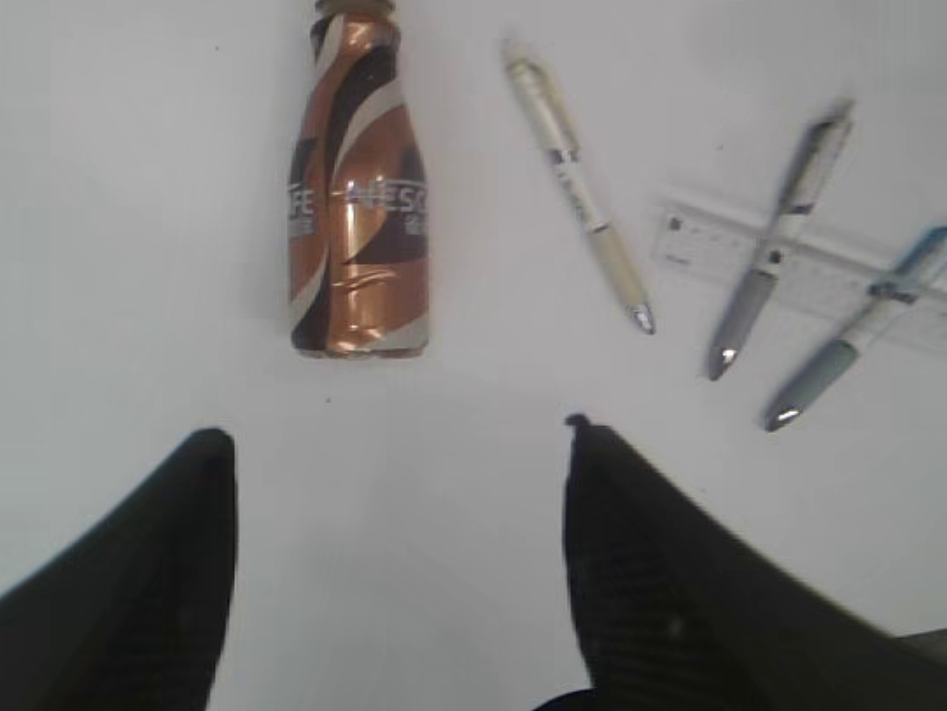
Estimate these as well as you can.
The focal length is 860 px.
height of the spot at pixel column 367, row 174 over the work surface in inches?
2.2 inches
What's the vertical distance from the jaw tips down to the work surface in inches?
10.4 inches
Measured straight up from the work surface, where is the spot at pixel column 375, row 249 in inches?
2.3 inches
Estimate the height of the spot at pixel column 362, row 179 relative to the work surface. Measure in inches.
2.2 inches
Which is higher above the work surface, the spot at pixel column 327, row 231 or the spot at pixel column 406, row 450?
the spot at pixel column 327, row 231
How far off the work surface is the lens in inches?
15.1 inches
